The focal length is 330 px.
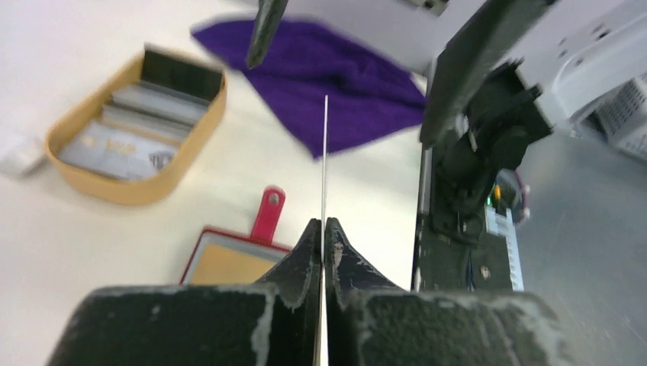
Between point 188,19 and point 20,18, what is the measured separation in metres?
0.193

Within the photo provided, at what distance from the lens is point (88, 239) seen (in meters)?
0.268

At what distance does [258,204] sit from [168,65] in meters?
0.181

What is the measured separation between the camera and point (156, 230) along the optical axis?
0.289 m

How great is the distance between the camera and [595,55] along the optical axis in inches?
11.15

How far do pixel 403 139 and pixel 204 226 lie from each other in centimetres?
29.1

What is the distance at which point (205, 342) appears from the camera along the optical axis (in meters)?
0.030

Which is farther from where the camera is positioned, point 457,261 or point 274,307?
point 457,261

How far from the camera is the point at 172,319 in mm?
31

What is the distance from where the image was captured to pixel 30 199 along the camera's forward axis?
27.4 cm

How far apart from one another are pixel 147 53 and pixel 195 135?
0.376ft

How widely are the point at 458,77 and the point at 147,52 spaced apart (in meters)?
0.331

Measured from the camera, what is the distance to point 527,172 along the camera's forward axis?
0.499m

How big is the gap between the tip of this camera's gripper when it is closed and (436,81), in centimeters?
9.8

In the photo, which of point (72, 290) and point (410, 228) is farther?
point (410, 228)

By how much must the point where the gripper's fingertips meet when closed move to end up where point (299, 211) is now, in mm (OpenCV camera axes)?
(-28, 10, 194)

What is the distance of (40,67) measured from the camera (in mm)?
361

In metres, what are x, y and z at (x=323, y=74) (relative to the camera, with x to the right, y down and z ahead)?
(-0.007, -0.157, 0.472)

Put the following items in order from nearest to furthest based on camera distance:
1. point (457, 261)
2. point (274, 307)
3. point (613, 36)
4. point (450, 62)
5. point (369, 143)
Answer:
1. point (274, 307)
2. point (450, 62)
3. point (613, 36)
4. point (457, 261)
5. point (369, 143)

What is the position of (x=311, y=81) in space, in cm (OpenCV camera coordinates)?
(-2.4, -14.6, 47.2)

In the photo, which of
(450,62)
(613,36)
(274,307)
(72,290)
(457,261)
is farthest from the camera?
(457,261)

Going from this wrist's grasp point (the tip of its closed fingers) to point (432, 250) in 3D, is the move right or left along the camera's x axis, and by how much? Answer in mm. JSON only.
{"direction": "right", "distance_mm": 115}

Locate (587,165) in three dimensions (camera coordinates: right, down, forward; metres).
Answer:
(0.445, -0.033, 0.563)

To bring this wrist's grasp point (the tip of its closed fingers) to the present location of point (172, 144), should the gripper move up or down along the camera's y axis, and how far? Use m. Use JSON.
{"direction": "up", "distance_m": 0.057}

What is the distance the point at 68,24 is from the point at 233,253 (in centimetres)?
38.8

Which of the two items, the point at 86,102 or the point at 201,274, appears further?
the point at 86,102

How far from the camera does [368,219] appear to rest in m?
0.363
